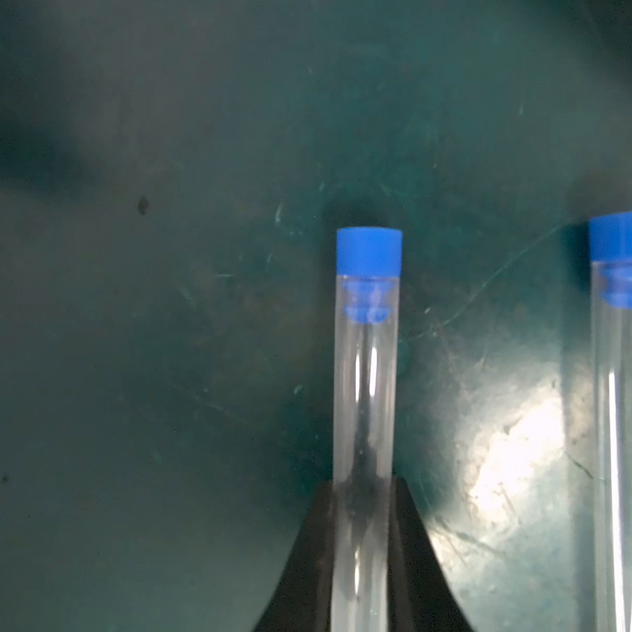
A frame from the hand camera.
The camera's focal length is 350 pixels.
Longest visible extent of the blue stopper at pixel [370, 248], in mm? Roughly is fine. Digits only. 14
